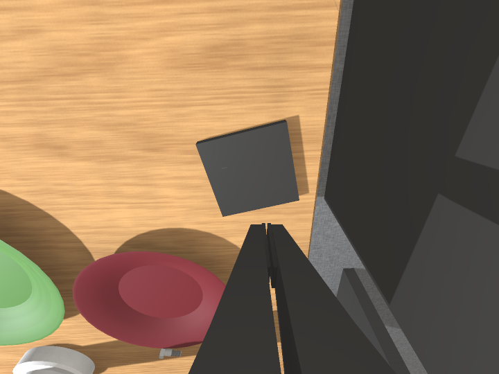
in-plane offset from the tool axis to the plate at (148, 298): 4.6 in to the left, 5.9 in down
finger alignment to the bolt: 4.4 in to the left, 10.1 in down
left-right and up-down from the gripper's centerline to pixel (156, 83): 2.6 in to the left, 2.4 in up
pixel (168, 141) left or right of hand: left
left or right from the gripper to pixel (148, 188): left
